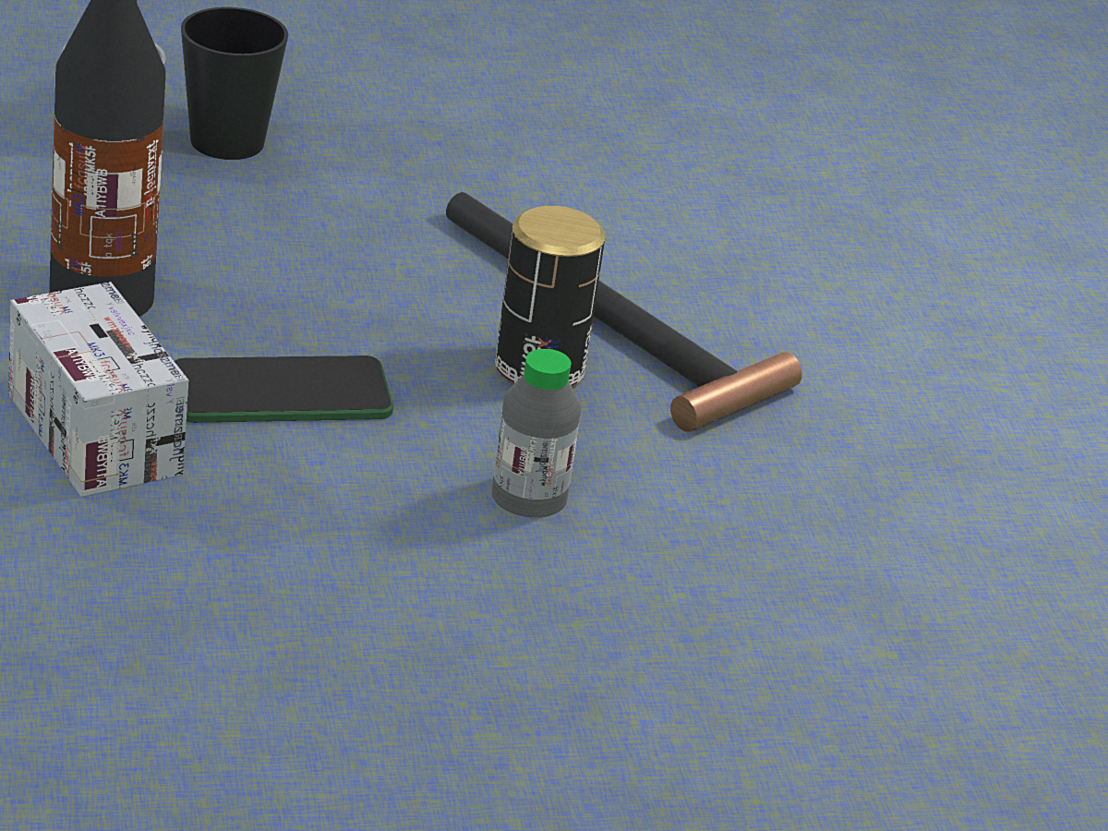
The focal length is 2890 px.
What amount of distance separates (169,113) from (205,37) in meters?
0.08

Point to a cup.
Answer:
(231, 78)

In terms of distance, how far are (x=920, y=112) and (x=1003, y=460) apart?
540 mm

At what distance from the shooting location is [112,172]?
201.5cm

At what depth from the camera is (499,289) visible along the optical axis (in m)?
2.19

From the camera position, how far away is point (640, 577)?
1.91m

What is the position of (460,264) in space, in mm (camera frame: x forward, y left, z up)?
(2215, 72, 116)

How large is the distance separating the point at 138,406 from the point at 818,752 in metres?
0.50

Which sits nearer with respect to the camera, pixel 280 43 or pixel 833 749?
pixel 833 749

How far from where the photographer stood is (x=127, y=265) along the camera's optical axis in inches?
81.23

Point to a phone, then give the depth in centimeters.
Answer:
[285, 389], 202.7 centimeters

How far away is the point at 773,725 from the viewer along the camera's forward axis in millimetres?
1794

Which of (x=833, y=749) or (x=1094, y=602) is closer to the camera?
(x=833, y=749)

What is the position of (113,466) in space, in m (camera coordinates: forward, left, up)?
(1.904, 0.291, -0.034)

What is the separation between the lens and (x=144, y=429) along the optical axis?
190.1 centimetres

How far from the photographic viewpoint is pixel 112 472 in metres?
1.91

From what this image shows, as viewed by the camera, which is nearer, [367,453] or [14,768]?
[14,768]

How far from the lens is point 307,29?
251.8 cm

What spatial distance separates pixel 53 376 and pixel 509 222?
17.83 inches
